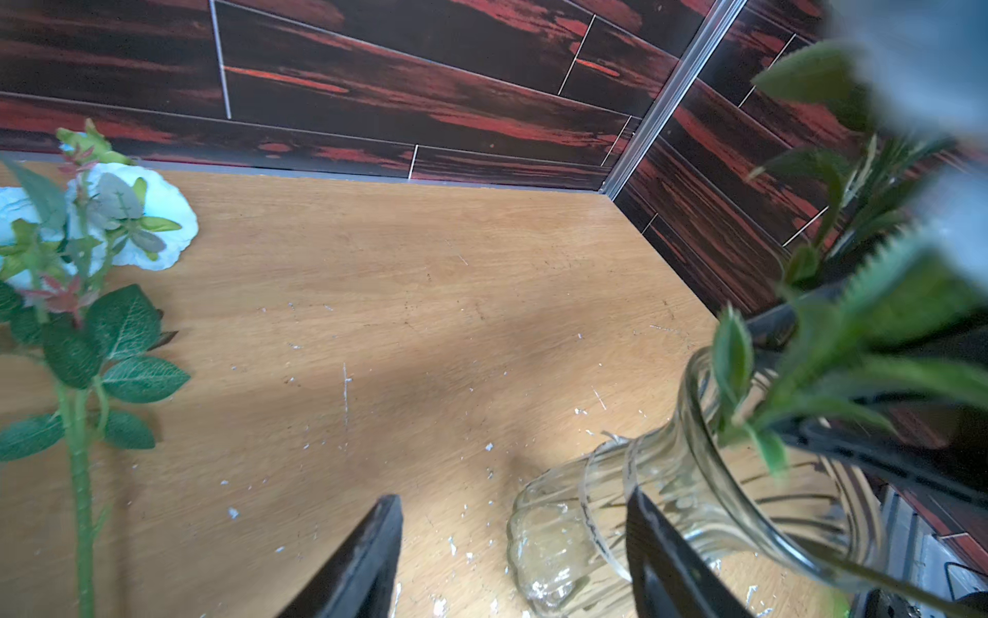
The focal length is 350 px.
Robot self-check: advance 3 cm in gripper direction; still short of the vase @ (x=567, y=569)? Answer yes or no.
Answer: yes
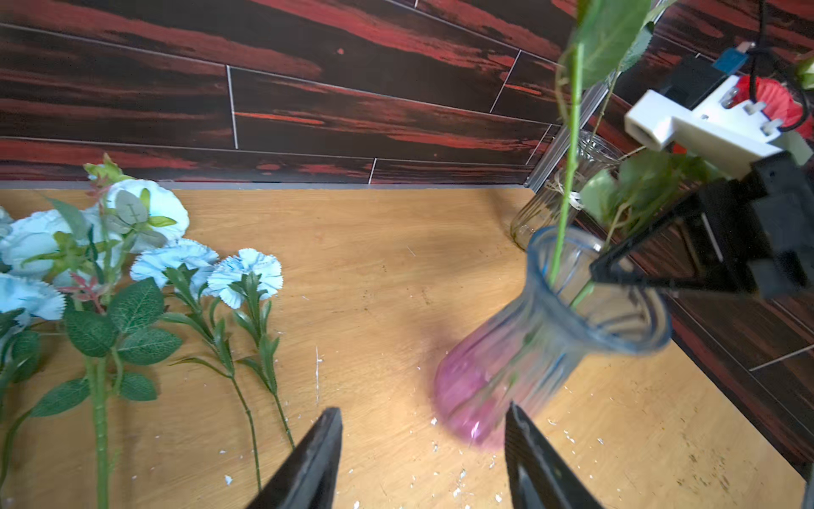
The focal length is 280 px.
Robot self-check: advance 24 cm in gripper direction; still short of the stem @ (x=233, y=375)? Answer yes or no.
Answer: no
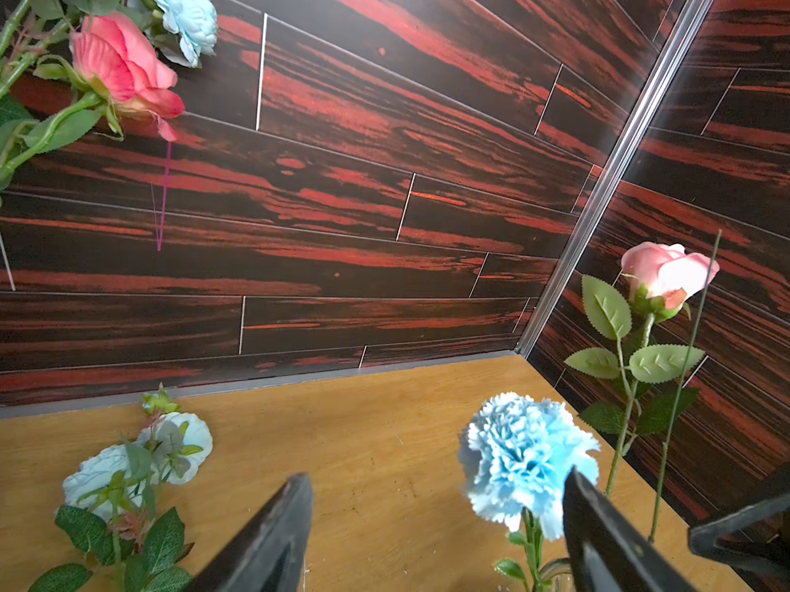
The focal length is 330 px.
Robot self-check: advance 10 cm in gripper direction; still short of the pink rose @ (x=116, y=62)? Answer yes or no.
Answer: yes
